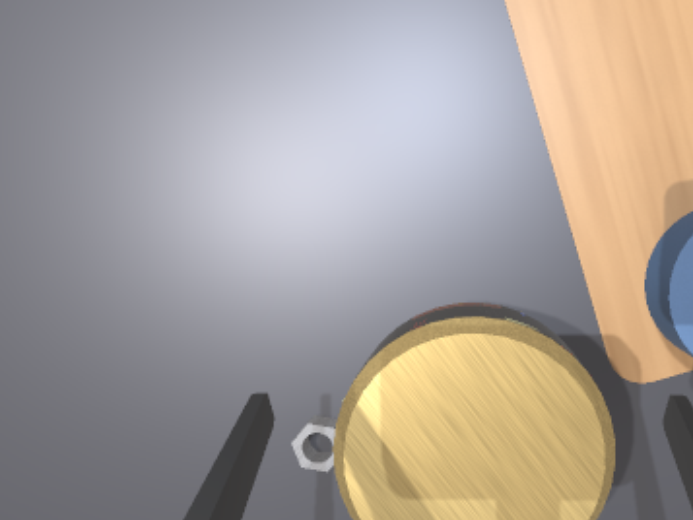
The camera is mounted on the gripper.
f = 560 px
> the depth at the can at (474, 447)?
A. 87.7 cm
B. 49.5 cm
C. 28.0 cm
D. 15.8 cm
D
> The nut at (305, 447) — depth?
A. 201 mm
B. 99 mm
A
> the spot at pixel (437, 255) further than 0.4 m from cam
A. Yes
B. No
B
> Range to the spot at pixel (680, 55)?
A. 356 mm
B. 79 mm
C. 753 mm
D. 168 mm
D
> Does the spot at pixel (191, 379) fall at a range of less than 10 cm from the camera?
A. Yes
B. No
B
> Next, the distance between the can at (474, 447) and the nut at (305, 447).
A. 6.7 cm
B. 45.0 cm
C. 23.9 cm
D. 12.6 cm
A
